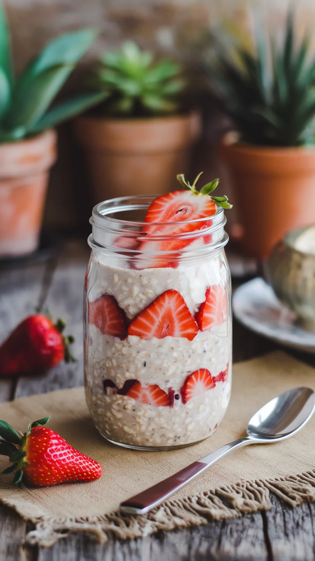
ok so the terracotta pot at x=137, y=153 and the glass jar at x=142, y=322, which one is further away from the camera in this shot Answer: terracotta pot
I'm trying to tell which is farther from the camera, the spoon bowl at x=282, y=415 or the spot at x=278, y=54. Answer: spot at x=278, y=54
Find the depth of the strawberry slice on top at x=176, y=221. In inches, please. Answer: 18.1
how far away is the spot at x=188, y=444 from the terracotta pot at x=137, y=153
In inches, please. Answer: 15.1
At what distance from the camera does the spot at x=188, y=444 appear (inches)? Answer: 18.9
what is distance of the spot at x=70, y=149 to the camera
In inches, please. Answer: 34.9
distance camera the spot at x=20, y=33
In inches, please. Answer: 33.7
How far does the strawberry slice on top at x=176, y=221 sit from the spoon bowl at x=282, y=415 (inches)? Answer: 4.8
